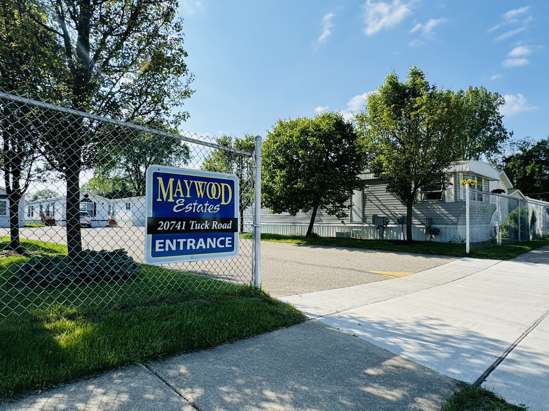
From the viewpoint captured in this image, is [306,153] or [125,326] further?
[306,153]

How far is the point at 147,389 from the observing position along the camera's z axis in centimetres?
225

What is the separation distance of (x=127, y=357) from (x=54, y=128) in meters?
4.32

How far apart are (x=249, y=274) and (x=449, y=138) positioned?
35.0 feet

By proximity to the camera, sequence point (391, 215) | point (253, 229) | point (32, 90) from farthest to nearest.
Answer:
point (391, 215) → point (32, 90) → point (253, 229)

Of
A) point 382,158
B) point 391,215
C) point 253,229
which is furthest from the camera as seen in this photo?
point 391,215

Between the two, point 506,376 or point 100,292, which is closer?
point 506,376

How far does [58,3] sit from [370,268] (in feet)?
27.5

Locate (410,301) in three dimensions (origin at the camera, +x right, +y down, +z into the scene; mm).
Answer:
(2067, 1455, 5047)

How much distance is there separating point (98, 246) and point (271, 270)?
7.40m

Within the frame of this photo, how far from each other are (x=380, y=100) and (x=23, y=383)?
15.7 m

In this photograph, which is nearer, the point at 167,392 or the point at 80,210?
the point at 167,392

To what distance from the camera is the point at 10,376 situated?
2.17 metres

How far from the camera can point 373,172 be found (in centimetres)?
1591

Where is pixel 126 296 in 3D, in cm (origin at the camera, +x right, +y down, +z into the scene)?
(-179, 111, 404)

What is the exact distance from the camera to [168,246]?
3545 mm

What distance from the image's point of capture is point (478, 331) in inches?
147

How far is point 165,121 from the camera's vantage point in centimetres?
671

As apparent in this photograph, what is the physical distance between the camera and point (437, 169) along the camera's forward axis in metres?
14.0

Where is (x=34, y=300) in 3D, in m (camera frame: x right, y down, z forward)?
(-2.63, 1.04, 3.64)

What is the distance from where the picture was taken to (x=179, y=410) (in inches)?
80.2

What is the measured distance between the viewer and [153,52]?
6.28 m

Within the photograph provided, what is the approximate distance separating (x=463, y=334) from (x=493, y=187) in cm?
1869
